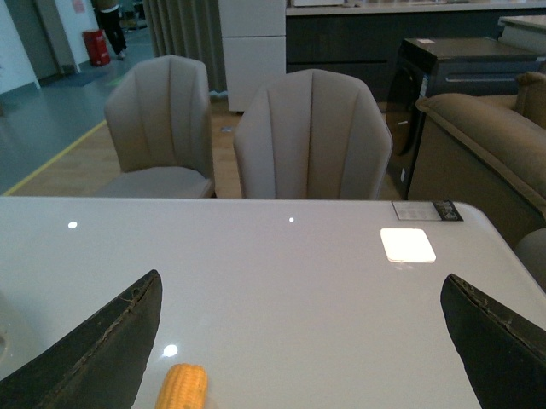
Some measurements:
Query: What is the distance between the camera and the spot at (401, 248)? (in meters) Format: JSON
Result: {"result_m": 0.669}
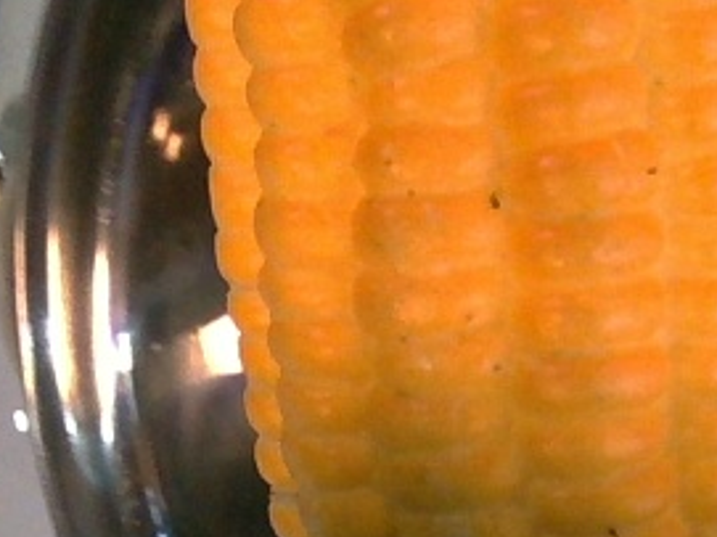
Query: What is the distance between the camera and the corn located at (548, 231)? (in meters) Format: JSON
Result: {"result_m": 0.060}
